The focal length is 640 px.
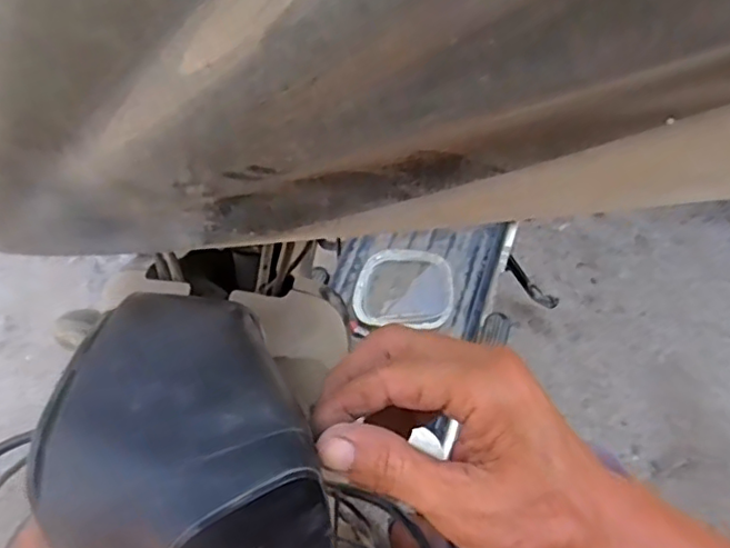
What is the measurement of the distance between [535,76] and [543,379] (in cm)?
109.4

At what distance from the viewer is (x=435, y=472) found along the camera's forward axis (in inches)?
10.03

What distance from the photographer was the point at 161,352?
0.271m

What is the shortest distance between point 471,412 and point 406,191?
0.319 feet

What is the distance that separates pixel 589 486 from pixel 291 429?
0.411 ft

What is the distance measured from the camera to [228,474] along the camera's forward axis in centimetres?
23.8

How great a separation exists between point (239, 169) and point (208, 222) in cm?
3.7

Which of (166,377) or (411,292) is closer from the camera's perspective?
(166,377)

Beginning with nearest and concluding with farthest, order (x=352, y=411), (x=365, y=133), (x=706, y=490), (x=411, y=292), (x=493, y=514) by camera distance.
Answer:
(x=365, y=133) → (x=493, y=514) → (x=352, y=411) → (x=411, y=292) → (x=706, y=490)

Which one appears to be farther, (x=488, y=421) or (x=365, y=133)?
(x=488, y=421)

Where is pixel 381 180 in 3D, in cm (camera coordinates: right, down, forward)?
(0.6, -3.0, 21.0)

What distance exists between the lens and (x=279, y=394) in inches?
10.76

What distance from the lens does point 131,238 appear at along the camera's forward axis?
224 mm

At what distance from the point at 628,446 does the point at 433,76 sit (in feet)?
3.638

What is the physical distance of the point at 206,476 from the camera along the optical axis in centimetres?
23.4

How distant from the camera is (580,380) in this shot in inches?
46.60

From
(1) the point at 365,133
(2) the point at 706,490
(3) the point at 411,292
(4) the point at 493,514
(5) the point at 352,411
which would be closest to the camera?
(1) the point at 365,133

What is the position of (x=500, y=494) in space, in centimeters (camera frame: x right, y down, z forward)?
(5.4, 8.7, 24.9)

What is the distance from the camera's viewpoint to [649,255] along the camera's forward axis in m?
1.320

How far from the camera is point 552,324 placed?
126.7 centimetres

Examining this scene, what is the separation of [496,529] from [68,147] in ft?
0.657

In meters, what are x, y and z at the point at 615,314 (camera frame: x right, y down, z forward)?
(0.517, 0.083, 1.298)

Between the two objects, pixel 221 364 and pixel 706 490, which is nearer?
pixel 221 364
